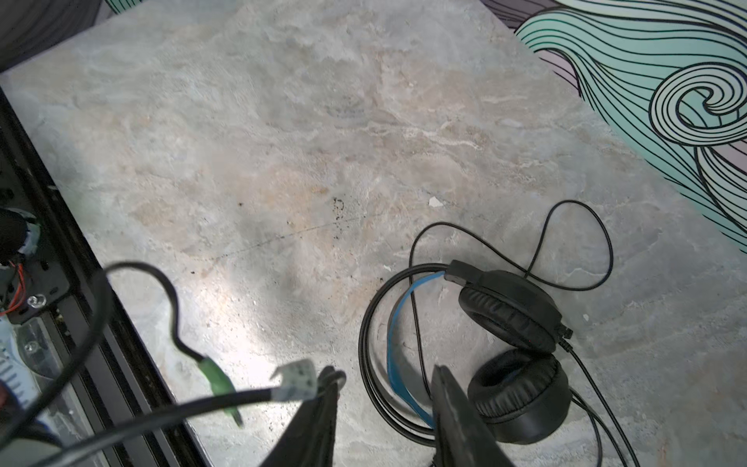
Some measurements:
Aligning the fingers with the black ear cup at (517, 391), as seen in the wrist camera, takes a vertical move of 0.14 m down.
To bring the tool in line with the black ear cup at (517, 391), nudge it right.
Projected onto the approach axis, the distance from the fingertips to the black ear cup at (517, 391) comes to 0.09 m.
